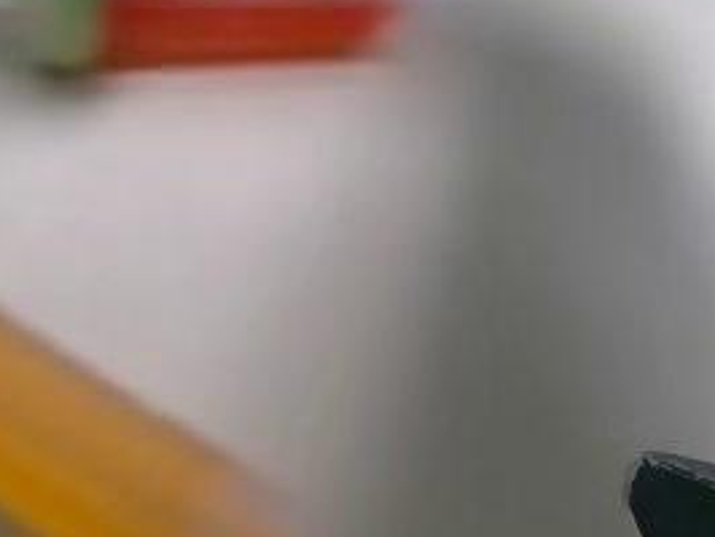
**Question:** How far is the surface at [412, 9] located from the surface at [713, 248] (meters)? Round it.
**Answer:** 0.12 m

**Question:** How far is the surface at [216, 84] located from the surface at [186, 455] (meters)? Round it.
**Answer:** 0.14 m

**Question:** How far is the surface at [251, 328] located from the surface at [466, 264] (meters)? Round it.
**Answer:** 0.06 m

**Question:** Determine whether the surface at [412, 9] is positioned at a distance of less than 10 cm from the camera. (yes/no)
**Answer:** No.

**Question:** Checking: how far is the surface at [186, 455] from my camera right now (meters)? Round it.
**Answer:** About 0.16 m.

